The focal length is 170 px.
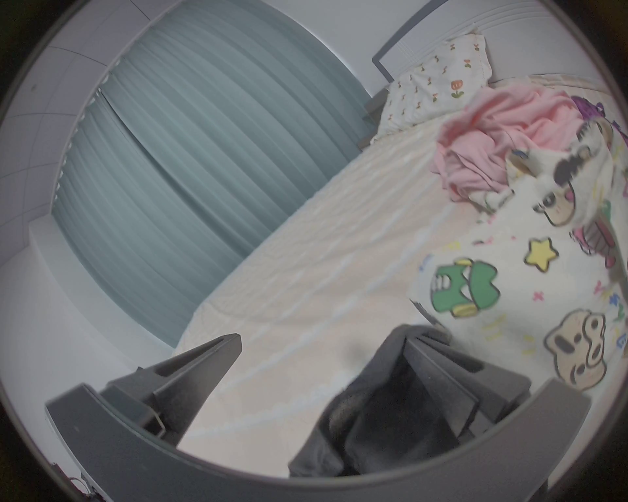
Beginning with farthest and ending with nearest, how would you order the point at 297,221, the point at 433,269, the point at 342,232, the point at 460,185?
the point at 297,221 → the point at 342,232 → the point at 460,185 → the point at 433,269

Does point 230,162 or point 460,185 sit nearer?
point 460,185

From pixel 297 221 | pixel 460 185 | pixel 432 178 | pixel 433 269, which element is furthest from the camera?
pixel 297 221

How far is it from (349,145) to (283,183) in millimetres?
597

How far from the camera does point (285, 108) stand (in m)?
0.982

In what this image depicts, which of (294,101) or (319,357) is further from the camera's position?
(294,101)

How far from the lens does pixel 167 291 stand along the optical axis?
52.88 inches

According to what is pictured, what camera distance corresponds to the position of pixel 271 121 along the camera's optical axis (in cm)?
100.4

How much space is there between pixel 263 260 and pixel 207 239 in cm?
87.1

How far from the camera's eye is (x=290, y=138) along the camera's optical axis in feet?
3.524

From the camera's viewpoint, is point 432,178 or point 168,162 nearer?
point 432,178

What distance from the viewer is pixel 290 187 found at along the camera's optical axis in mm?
1206

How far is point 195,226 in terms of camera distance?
1.163 metres

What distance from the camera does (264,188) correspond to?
117.5cm

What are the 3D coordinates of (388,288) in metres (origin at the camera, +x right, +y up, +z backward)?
(0.082, -0.040, -0.174)

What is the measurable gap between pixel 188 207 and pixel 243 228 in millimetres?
467

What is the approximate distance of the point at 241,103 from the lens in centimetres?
90.8

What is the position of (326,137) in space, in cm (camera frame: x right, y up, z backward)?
(10.1, 84.8, -112.0)

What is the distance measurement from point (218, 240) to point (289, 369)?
4.192 ft

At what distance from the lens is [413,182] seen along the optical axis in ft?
0.941

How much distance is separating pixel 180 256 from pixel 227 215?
0.604 m

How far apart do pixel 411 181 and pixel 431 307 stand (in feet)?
0.946

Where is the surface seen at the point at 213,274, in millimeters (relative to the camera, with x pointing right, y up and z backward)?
(-873, -198, -1339)
